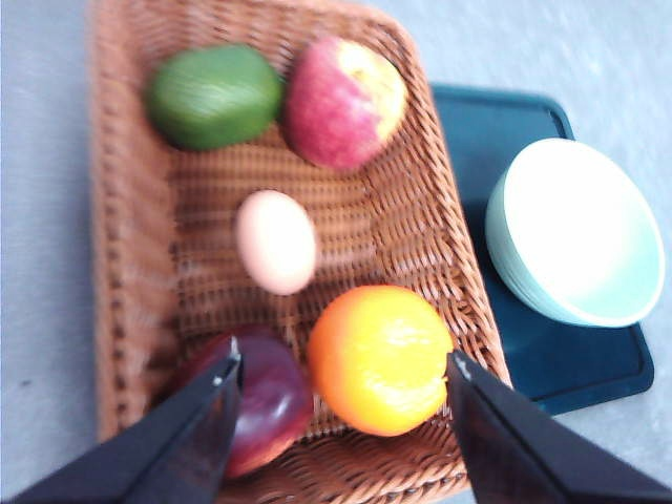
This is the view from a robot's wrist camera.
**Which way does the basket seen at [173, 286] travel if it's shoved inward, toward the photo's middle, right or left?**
right

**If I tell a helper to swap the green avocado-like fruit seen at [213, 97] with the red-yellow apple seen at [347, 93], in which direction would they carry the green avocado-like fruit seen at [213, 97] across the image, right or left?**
right

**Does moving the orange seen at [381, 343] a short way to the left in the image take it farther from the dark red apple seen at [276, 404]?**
no

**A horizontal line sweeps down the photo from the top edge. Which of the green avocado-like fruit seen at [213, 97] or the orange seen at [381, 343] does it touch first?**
the green avocado-like fruit

